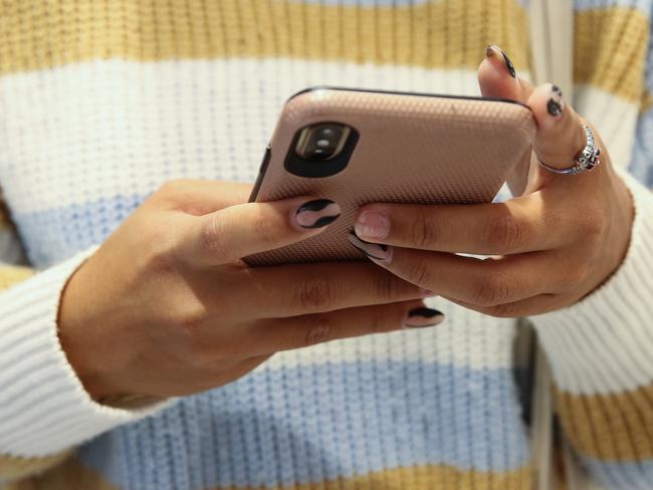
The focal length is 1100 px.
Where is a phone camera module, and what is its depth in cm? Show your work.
Location: (321, 141)
Endpoints: (295, 151), (350, 131)
Span in pixels = √((350 − 295)² + (151 − 131)²) = 59 px
True span ≈ 1.7 cm
Depth = focal length × true span ÷ span in pixels = 1100 × 1.7 ÷ 59 = 31.7 cm
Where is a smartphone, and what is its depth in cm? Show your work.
Location: (386, 157)
Endpoints: (255, 185), (534, 125)
Span in pixels = √((534 − 255)² + (185 − 125)²) = 285 px
True span ≈ 8.4 cm
Depth = focal length × true span ÷ span in pixels = 1100 × 8.4 ÷ 285 = 32.4 cm
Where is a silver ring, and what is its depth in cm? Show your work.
Location: (582, 159)
Endpoints: (554, 173), (597, 147)
Span in pixels = √((597 − 554)² + (173 − 147)²) = 50 px
True span ≈ 1.7 cm
Depth = focal length × true span ÷ span in pixels = 1100 × 1.7 ÷ 50 = 37.4 cm
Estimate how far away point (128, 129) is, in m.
0.480
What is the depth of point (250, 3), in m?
0.491
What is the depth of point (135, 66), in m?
0.485
